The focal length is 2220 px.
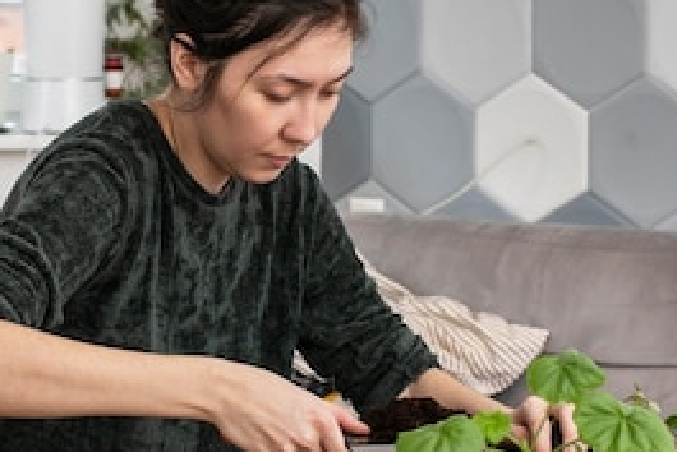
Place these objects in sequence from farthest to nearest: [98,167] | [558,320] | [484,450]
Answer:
[558,320] > [98,167] > [484,450]

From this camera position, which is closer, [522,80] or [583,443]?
[583,443]

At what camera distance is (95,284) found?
2156mm

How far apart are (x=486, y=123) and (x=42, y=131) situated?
1102 millimetres

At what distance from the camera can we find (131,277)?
2.17 meters

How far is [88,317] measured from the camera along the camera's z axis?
2.16 meters

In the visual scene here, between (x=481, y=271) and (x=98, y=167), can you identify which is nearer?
(x=98, y=167)

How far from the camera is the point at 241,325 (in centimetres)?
231

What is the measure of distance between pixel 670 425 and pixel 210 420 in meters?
0.41

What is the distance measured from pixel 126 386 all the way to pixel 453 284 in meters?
2.35

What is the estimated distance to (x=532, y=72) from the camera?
14.4 ft

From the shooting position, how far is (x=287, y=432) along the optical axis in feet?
5.92

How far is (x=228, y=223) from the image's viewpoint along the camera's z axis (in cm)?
228

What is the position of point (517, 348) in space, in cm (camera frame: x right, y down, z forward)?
(32, 22, 396)

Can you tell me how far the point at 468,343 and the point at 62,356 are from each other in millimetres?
2180

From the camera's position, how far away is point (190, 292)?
2.24 meters

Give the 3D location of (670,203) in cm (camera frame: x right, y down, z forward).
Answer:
(62, -4, 423)

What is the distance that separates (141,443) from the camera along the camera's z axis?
7.08ft

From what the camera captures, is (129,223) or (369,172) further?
(369,172)

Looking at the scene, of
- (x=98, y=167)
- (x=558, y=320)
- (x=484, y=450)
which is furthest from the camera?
(x=558, y=320)

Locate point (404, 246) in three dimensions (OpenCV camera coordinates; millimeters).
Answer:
(126, 39, 4259)

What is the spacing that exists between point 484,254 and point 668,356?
427 mm

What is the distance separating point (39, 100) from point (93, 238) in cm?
297
